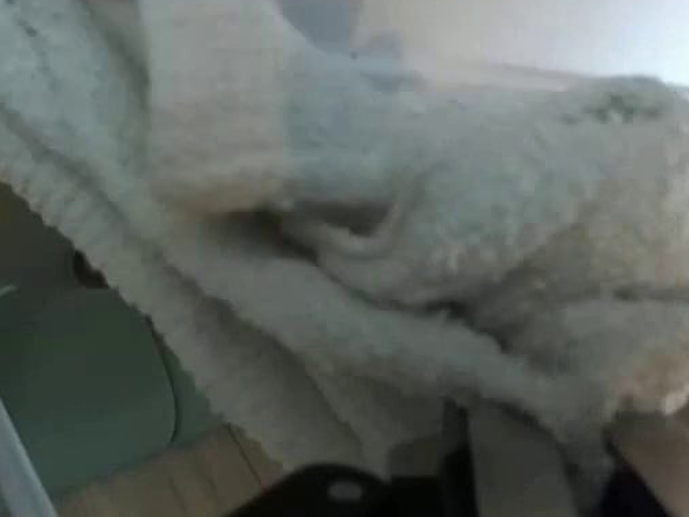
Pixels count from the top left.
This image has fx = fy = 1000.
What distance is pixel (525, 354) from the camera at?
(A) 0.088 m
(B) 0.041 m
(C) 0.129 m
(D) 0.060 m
C
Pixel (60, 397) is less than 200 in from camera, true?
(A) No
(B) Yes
B
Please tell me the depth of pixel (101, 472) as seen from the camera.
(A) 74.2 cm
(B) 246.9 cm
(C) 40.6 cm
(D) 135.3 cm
B
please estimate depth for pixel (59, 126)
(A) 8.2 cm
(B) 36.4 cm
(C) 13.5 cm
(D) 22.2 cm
C
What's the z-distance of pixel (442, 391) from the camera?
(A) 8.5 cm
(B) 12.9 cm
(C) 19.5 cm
B
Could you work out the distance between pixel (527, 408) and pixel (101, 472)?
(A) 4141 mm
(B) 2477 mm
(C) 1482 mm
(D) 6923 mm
B
